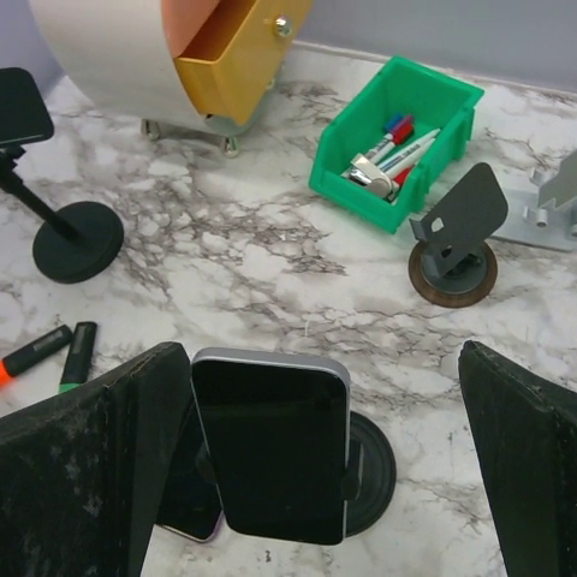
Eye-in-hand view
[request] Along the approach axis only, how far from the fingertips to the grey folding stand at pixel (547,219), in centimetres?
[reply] 30.9 cm forward.
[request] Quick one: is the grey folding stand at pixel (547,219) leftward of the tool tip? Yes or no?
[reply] no
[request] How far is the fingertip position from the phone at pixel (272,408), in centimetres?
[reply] Around 7.1 cm, I'd say.
